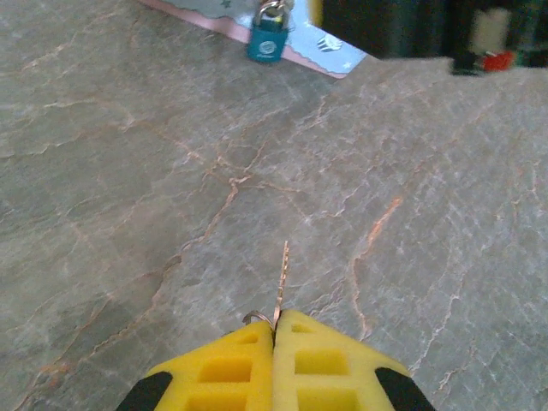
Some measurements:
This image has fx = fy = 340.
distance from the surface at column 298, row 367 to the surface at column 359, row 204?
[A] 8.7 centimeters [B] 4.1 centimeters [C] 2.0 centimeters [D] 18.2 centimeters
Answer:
[D]
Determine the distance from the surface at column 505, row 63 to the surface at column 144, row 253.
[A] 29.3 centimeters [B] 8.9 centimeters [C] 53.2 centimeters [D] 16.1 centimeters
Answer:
[D]
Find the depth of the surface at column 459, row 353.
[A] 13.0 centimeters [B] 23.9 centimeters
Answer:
[B]
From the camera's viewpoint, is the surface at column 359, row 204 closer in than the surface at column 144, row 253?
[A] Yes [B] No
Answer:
[B]
